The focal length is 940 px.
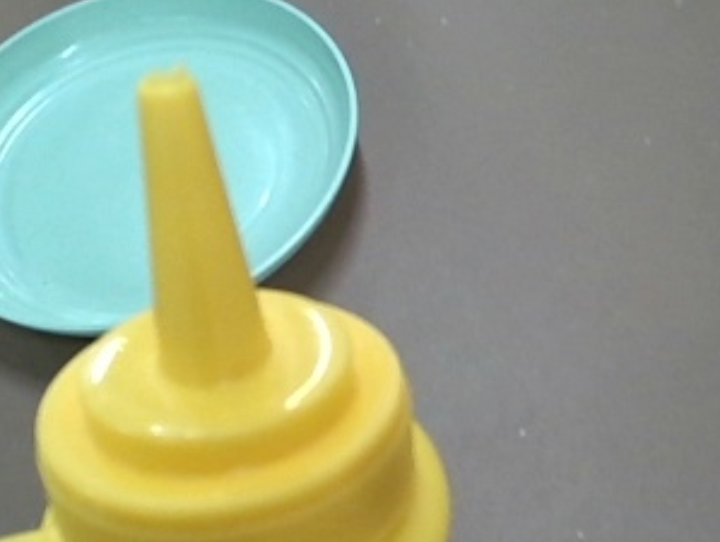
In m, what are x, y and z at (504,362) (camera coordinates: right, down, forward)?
(0.056, 0.036, 0.357)

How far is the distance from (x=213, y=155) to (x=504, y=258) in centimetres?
30.4

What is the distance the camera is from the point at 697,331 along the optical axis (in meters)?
0.355

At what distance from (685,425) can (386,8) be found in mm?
259

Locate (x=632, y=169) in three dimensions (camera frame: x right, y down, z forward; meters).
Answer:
(0.116, -0.043, 0.403)

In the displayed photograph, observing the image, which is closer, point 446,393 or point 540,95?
point 446,393

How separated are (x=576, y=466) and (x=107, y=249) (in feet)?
0.710

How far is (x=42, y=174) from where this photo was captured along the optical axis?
0.434 meters

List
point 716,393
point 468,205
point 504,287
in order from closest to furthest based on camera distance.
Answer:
point 716,393, point 504,287, point 468,205

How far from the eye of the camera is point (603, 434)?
0.335 metres

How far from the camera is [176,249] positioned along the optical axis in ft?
0.287

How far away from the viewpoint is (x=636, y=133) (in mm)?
414

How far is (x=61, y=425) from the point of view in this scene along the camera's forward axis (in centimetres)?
9.3

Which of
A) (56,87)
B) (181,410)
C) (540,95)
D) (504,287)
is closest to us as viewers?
(181,410)

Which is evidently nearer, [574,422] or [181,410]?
[181,410]

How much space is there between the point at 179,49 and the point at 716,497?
12.48 inches

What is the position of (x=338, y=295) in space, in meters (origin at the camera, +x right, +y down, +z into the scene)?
(-0.009, 0.011, 0.384)

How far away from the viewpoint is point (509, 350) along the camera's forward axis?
14.16 inches

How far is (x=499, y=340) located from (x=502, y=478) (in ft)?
0.188

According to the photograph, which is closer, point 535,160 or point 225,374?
point 225,374

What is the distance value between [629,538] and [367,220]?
0.560 ft

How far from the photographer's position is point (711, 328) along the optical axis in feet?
1.163

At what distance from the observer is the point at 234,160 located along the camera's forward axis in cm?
42.4
